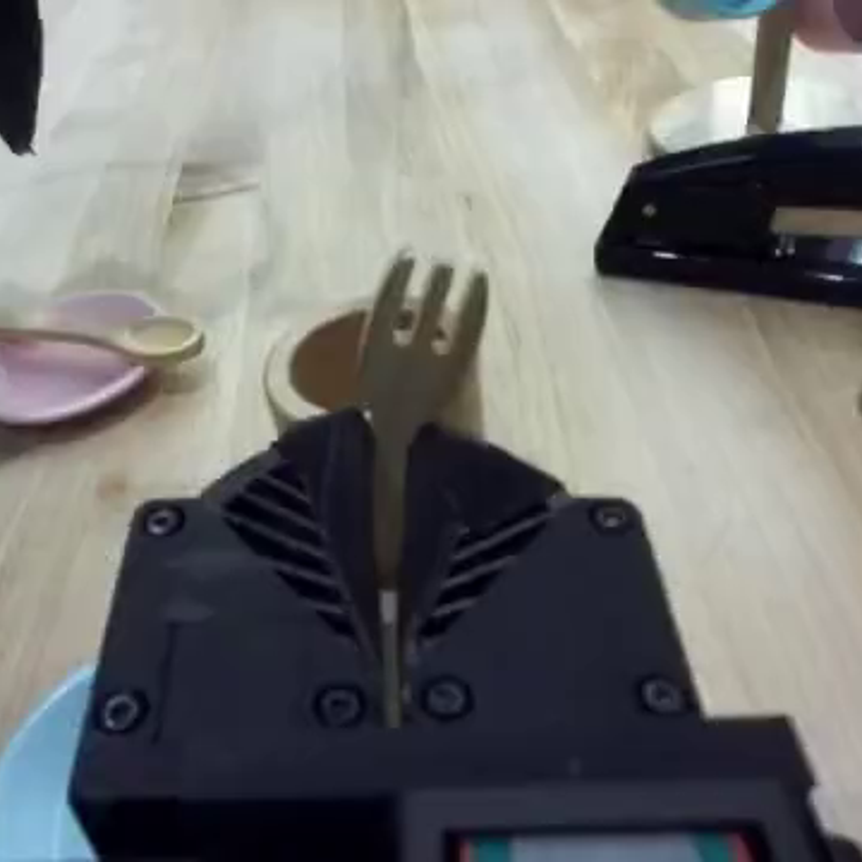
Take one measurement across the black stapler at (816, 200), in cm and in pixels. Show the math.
Actual size ≈ 5.7 cm
Edges: (816, 132), (816, 300)
Apparent size = 300 − 132 = 168 px
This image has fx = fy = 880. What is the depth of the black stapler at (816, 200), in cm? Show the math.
Distance = focal length × actual size ÷ apparent size = 880 × 5.7 ÷ 168 = 29.9 cm
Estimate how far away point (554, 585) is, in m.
0.13
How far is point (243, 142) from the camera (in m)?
0.49
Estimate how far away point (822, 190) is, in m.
0.29
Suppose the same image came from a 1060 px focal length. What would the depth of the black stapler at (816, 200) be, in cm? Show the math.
Distance = focal length × actual size ÷ apparent size = 1060 × 5.7 ÷ 168 = 36.0 cm
